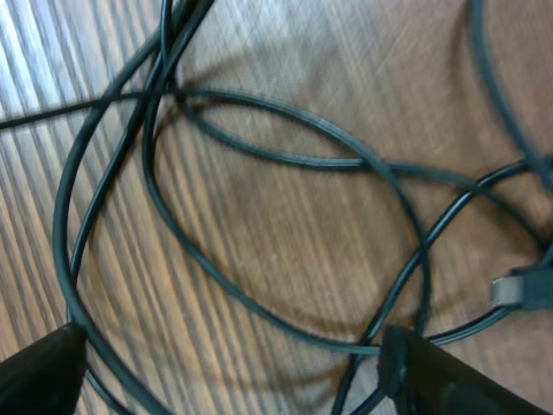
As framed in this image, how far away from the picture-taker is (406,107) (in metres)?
0.131

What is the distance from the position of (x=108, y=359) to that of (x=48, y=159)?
0.266ft

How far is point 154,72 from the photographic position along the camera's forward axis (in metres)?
0.131

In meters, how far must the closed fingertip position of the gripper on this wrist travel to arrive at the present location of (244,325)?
0.044

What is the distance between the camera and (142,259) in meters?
0.138

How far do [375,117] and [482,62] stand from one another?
0.037 metres

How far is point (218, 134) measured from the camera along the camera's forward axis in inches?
5.20

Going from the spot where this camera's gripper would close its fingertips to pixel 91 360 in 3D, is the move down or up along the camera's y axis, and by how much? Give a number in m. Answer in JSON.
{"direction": "down", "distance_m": 0.026}

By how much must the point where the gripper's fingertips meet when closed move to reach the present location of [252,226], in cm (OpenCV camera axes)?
(0.1, -2.8, 4.1)

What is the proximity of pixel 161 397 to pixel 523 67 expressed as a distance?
173 mm

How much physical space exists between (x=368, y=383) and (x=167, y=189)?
0.331 feet

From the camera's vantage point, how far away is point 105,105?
133 millimetres

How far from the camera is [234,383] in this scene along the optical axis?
139 millimetres

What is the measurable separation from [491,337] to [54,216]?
0.164 m

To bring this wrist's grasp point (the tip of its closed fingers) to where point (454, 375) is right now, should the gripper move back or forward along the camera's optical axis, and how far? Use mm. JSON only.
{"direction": "back", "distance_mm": 24}

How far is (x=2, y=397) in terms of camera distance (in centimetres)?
5.7

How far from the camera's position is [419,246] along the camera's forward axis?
13.1cm

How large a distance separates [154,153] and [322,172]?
0.201 ft

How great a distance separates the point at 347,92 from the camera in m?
0.131

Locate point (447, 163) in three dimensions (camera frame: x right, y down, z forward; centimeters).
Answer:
(5.7, -1.5, 13.2)

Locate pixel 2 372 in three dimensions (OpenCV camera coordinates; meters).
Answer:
(-0.048, 0.029, 0.061)

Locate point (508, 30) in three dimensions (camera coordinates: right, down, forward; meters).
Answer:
(0.075, -0.058, 0.128)
